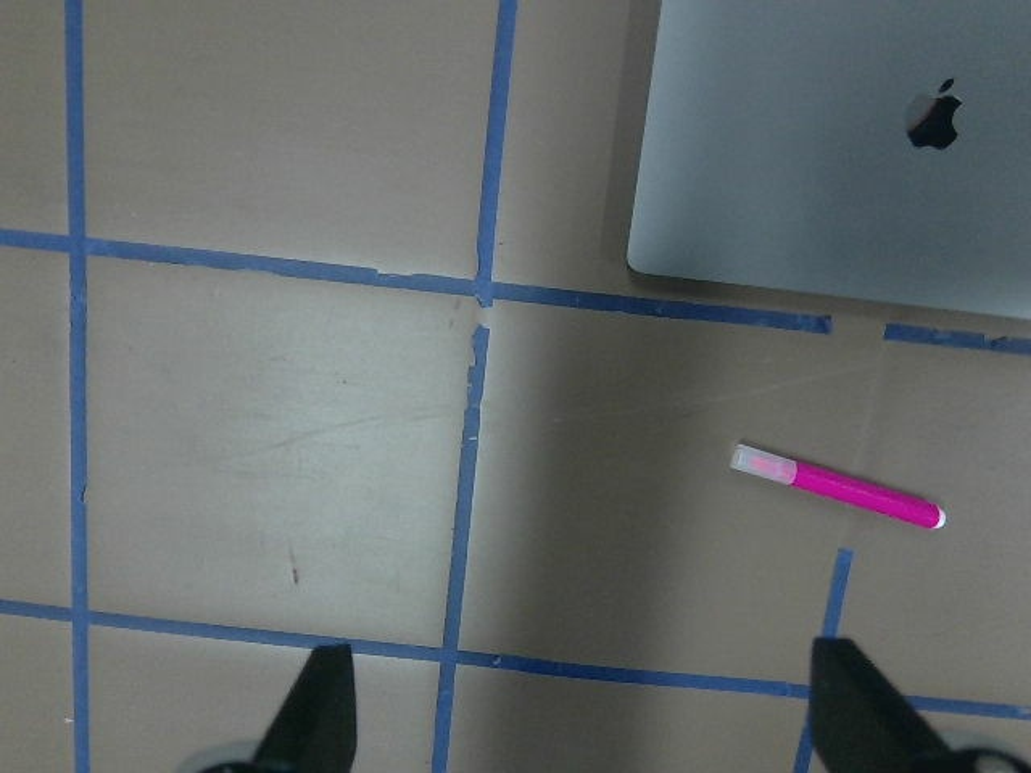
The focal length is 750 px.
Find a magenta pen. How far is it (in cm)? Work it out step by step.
Pixel: (899, 506)
Endpoints: (733, 454), (944, 519)
Apparent size = √((944 - 733)² + (519 - 454)²) = 221 px
True size ≈ 13.8 cm
Distance from the camera = focal length · true size / apparent size = 750 · 13.8 / 221 = 46.8 cm
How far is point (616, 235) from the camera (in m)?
0.43
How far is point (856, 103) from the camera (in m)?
0.41
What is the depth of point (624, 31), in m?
0.41
